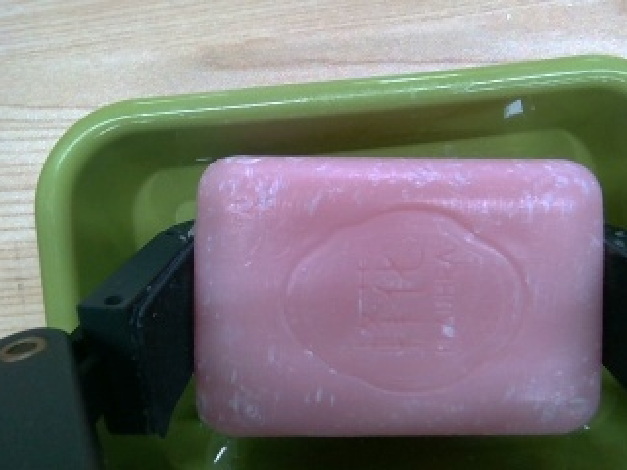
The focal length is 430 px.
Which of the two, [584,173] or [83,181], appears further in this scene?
[83,181]

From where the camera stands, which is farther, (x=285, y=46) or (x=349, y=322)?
(x=285, y=46)

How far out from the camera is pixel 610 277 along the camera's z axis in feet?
0.24

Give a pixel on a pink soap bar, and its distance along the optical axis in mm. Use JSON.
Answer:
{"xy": [400, 294], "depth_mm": 69}

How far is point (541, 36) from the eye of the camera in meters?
0.11

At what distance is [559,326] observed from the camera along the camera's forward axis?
0.222ft

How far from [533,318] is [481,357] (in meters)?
0.01

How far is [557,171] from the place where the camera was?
0.222 ft

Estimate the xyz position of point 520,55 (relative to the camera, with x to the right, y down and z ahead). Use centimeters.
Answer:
(5.8, -5.0, 11.4)

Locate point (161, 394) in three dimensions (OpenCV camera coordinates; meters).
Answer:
(-0.025, 0.026, 0.071)

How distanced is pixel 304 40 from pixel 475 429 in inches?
4.13

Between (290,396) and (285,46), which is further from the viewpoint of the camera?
(285,46)

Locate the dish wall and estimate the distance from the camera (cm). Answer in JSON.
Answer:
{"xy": [79, 167], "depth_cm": 8.6}

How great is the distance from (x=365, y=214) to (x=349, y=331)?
2.0 cm

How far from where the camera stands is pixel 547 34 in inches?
4.46

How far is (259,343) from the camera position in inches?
2.84

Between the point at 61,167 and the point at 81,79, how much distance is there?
53 millimetres

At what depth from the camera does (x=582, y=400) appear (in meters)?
0.07

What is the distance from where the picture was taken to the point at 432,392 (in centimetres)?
6.9
